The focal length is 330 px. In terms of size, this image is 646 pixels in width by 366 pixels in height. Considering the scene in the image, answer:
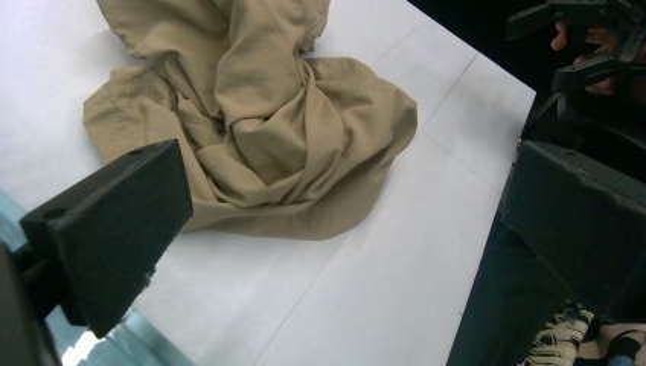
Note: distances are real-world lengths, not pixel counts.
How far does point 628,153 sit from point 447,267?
0.824 ft

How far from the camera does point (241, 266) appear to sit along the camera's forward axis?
215mm

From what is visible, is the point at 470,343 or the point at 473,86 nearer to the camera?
the point at 470,343

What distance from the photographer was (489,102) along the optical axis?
441mm

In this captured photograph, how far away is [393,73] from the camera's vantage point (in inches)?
15.71

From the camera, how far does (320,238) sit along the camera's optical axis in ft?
0.805

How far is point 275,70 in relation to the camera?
203 millimetres

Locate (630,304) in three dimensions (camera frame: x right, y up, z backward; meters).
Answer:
(0.056, -0.022, -0.060)

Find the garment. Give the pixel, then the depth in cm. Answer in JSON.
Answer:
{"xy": [259, 130], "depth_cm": 19.2}

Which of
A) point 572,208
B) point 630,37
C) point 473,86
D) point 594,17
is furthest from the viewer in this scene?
point 473,86

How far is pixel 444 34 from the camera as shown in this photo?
504 millimetres

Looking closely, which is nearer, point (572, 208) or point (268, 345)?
point (572, 208)

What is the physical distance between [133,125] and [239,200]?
9.6 centimetres

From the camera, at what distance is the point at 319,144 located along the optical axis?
19.9 cm

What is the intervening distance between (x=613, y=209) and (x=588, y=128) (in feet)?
1.230

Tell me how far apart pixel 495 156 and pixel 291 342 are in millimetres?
312

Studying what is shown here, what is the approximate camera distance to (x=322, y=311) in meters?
0.218

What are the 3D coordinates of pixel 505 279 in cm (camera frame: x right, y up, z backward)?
(15.7, -8.3, -28.4)
